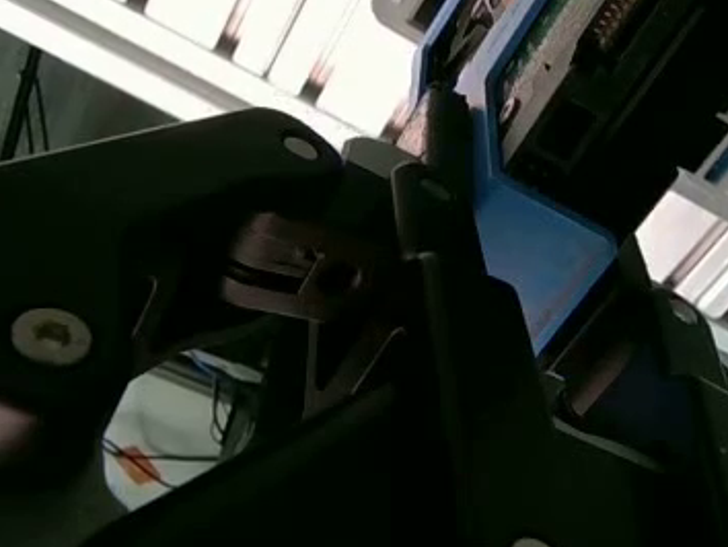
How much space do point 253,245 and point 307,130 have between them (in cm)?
1.9

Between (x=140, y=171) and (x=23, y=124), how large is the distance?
1166mm

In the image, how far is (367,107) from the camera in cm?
35.9

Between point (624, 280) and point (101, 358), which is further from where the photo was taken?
point (624, 280)

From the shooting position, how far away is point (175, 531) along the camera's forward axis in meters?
0.064

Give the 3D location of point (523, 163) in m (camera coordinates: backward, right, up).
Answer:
(-0.126, 0.025, 0.017)

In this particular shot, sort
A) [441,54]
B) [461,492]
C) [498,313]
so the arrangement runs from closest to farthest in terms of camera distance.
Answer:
[461,492]
[498,313]
[441,54]

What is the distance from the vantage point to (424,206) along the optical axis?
109 millimetres

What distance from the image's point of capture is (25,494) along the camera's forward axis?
7.1cm

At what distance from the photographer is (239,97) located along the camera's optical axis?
0.365m

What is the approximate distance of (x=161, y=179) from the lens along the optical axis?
0.311 ft

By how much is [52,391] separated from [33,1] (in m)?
0.328

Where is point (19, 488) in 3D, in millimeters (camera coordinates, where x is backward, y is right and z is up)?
(-72, -28, -18)

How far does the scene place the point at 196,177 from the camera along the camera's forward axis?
0.097 metres

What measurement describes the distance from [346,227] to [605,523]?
5.1cm

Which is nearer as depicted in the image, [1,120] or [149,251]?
[149,251]

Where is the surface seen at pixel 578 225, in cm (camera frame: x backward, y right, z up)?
(-12.4, 3.4, 0.8)

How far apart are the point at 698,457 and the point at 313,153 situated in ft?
0.201

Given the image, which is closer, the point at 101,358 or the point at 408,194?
the point at 101,358

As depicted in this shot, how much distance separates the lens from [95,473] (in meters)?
0.075

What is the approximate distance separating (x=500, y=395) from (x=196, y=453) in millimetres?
1458

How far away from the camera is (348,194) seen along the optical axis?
0.114 meters

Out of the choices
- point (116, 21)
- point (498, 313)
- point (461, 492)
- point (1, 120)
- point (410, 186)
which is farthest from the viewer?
point (1, 120)
